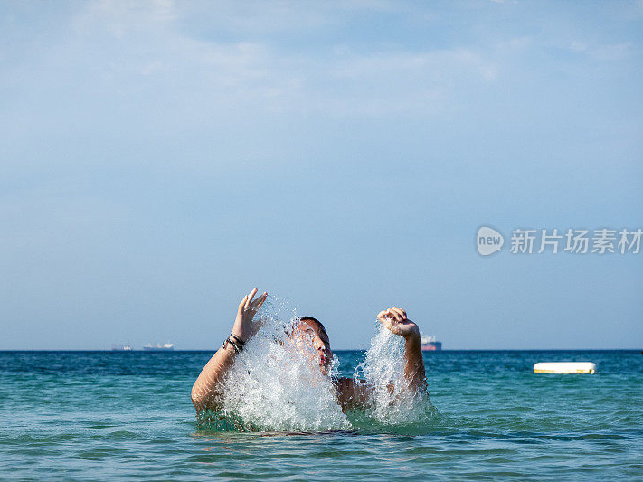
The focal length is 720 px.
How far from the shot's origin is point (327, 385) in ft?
25.5

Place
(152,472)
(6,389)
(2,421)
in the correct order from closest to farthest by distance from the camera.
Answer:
(152,472) → (2,421) → (6,389)

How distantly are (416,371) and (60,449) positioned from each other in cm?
371

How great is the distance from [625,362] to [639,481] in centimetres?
6759

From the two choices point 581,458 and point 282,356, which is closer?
point 581,458

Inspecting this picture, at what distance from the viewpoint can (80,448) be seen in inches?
282

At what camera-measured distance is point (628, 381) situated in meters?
25.2

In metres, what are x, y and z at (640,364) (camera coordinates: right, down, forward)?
(24.85, 9.66, 56.17)

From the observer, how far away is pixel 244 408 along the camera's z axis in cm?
790

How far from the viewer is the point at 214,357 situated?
24.7ft

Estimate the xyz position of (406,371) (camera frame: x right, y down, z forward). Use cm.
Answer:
(92, 141, 777)

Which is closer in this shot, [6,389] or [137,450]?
[137,450]

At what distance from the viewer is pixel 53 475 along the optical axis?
18.6ft

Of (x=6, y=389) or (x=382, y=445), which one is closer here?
(x=382, y=445)

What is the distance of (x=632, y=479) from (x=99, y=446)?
493 cm

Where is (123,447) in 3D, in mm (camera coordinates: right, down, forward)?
(-1979, 2063, 7167)

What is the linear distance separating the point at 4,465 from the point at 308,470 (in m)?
2.66

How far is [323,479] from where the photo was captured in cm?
535

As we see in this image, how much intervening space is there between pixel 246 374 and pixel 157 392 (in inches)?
424

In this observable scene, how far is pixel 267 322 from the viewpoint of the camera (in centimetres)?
744

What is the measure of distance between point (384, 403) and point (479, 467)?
2.37 metres

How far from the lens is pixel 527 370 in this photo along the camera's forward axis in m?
43.1

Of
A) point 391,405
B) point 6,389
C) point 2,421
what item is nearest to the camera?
point 391,405
